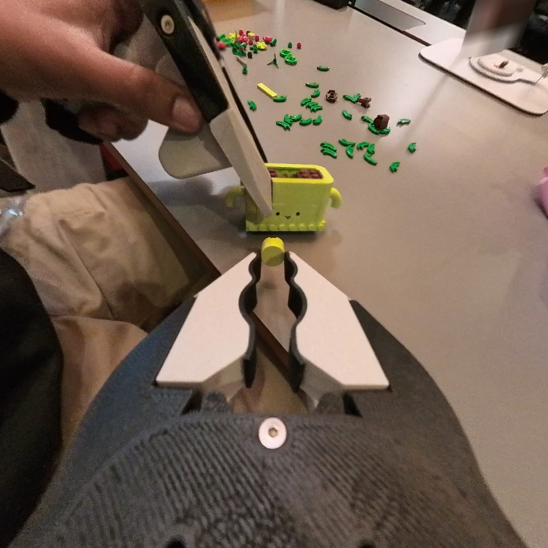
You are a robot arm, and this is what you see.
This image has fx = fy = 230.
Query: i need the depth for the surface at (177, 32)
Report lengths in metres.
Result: 0.10 m or so.
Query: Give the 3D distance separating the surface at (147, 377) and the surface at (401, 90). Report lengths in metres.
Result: Around 0.47 m, point to point.
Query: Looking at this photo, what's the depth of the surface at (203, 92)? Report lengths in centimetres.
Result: The camera is 12 cm from the surface at (203, 92).
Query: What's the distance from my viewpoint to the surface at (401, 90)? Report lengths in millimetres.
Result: 342 mm or so.
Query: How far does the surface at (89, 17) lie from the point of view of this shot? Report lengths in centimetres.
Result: Approximately 11 cm.
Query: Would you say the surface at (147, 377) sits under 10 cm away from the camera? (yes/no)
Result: Yes
